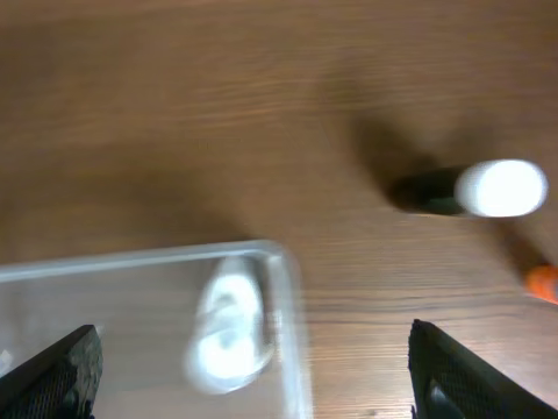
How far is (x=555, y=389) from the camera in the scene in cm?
32.7

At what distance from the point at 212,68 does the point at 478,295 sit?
0.28 metres

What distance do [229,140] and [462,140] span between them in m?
0.19

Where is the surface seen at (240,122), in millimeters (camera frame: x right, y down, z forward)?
(-32, -71, 307)

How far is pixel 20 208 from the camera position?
0.30m

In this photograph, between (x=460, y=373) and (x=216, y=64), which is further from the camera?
(x=216, y=64)

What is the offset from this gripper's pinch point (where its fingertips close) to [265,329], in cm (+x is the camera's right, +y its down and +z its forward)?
(-0.2, 6.3, 21.3)

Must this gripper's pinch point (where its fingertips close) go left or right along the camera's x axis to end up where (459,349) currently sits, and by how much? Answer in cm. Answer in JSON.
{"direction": "right", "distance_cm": 4.7}

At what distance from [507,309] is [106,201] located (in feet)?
1.11

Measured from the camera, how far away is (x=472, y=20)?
317 mm

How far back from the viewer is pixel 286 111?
309 mm

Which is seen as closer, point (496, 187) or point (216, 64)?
point (496, 187)

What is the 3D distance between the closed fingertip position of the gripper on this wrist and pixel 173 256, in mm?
225

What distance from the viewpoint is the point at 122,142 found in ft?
0.99

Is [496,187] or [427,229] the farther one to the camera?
[427,229]

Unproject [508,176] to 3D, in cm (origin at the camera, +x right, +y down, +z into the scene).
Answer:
(11.7, -1.7, 20.5)

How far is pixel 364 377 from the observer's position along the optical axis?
1.040 ft

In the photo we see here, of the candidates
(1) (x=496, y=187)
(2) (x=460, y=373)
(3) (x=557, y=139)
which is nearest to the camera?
(2) (x=460, y=373)

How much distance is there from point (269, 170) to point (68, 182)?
0.553 feet

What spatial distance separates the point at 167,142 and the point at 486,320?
29.7 cm

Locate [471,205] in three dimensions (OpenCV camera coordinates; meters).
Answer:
(0.105, -0.002, 0.218)

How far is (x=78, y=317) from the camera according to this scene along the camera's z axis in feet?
0.99

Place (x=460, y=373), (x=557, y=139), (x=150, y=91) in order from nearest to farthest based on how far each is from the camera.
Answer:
1. (x=460, y=373)
2. (x=150, y=91)
3. (x=557, y=139)

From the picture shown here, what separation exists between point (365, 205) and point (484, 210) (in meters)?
0.11

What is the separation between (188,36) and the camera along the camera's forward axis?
11.94 inches

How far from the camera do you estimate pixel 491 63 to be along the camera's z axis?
1.045 feet

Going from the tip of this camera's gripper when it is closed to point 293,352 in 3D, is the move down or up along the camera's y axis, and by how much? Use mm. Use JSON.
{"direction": "down", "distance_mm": 83}
